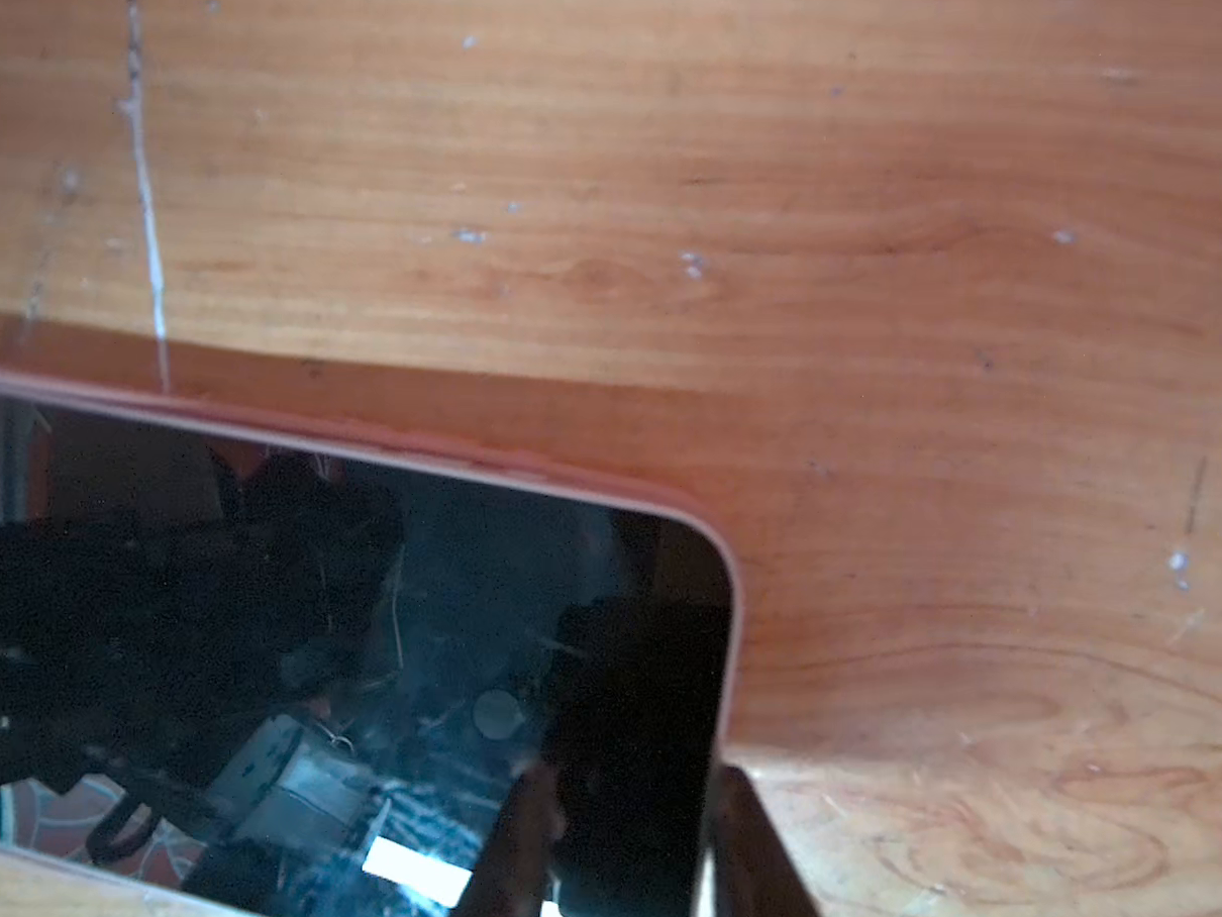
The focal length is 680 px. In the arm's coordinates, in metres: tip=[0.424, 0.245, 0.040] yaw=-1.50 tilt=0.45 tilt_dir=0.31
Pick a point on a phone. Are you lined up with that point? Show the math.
Phone: at (212, 655)
Going straight down, the gripper lands at: (635, 742)
Offset right in the image ≈ -0.072 m
Offset up in the image ≈ 0.012 m
Image right, in the arm's axes = (cos(yaw), sin(yaw)) = (cos(-1.50), sin(-1.50)) = (0.071, -0.997)
Image up, in the arm's axes = (-sin(yaw), cos(yaw)) = (0.997, 0.071)
Move = offset right × image right + offset up × image up = -0.072 × (0.071, -0.997) + 0.012 × (0.997, 0.071) = (0.007, 0.073) m
Goal = tip + move = (0.424, 0.245) + (0.007, 0.073) = (0.431, 0.318) m
Distance to move = √(0.007² + 0.073²) = 0.073 m
Lined up (within 0.02 m)? 0.073 ≥ 0.02, so no
